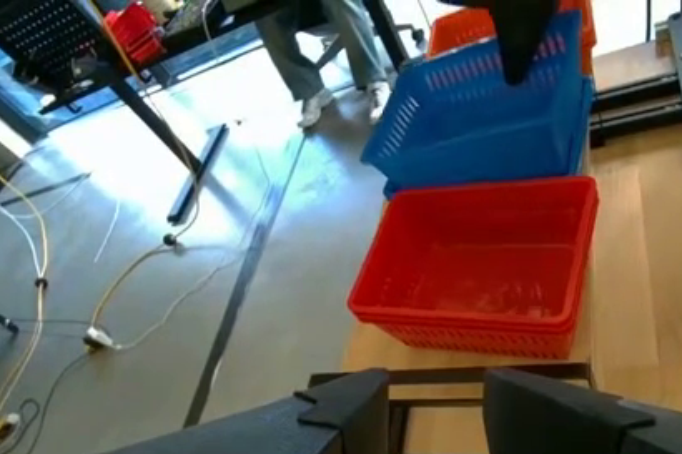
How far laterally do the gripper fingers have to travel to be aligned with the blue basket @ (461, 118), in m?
The horizontal offset in the image from the tool tip to the blue basket @ (461, 118) is 0.058 m right.
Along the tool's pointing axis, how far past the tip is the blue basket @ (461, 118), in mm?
The fingertips would come level with the blue basket @ (461, 118) after a forward move of 434 mm.
